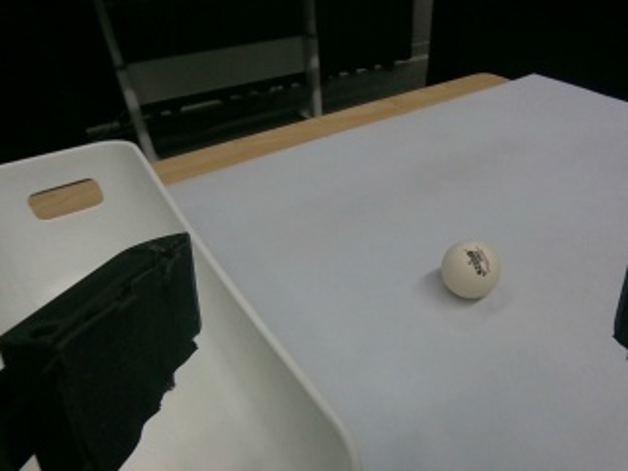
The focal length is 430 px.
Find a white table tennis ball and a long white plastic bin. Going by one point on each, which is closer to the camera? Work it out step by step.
White table tennis ball: at (470, 260), depth ≈ 27.7 cm
Long white plastic bin: at (244, 417), depth ≈ 22.5 cm
Depths: 22.5 < 27.7
Closer to the camera: long white plastic bin
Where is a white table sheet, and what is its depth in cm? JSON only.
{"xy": [489, 385], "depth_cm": 24.4}
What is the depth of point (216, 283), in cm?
18.6
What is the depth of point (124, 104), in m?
1.558
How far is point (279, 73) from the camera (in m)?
1.939
